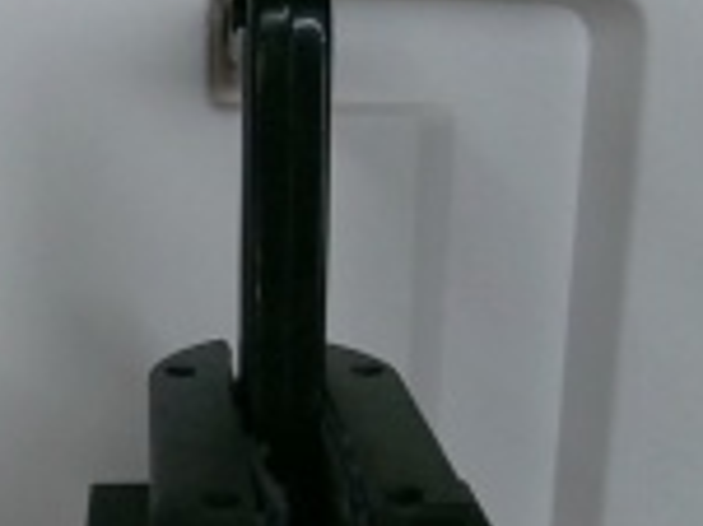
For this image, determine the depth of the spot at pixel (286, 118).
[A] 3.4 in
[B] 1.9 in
A

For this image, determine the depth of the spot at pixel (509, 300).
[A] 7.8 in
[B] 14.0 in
A

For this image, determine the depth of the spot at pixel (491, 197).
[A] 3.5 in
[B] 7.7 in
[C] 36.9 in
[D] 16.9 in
B

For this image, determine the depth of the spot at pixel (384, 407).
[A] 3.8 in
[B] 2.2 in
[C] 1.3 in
A

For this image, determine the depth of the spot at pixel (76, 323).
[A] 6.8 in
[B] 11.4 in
A

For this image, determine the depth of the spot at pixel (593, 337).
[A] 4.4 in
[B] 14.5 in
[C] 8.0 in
C

